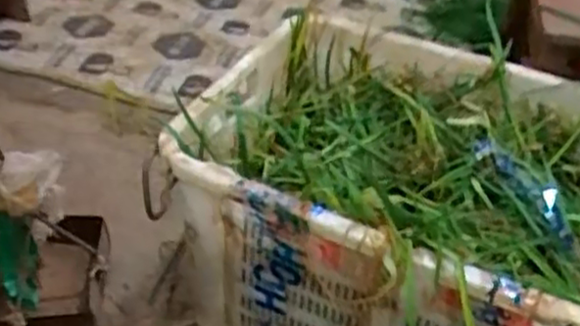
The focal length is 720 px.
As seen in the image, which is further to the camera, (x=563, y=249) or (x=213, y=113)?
(x=213, y=113)

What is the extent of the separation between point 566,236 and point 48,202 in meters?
0.783

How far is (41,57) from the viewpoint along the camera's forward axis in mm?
1993

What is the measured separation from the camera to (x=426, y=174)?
1124 mm

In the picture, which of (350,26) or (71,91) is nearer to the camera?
(350,26)

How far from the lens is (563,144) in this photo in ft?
3.765

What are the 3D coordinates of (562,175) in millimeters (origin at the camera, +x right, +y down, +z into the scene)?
(425, 22, 1170)

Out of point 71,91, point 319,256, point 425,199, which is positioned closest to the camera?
point 319,256

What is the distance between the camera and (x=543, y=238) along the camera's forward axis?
3.119 feet

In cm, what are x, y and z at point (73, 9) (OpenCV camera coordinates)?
(-69.8, -49.4, 235.0)

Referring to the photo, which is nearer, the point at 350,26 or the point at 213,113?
the point at 213,113

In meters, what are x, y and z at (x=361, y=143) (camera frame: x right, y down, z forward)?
(0.110, -0.029, 1.160)

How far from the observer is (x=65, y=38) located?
2.166 m

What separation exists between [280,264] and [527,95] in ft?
1.671

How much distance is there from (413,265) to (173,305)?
582mm

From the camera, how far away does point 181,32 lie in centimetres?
218.2

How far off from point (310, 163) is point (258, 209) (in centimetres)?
26.6

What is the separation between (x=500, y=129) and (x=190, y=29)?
4.192 ft

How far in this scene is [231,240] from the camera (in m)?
1.014

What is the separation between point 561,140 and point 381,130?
27.6 centimetres

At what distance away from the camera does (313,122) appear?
129.3 centimetres

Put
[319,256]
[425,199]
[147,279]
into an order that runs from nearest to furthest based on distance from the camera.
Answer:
1. [319,256]
2. [425,199]
3. [147,279]

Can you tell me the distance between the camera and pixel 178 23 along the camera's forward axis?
217.3cm
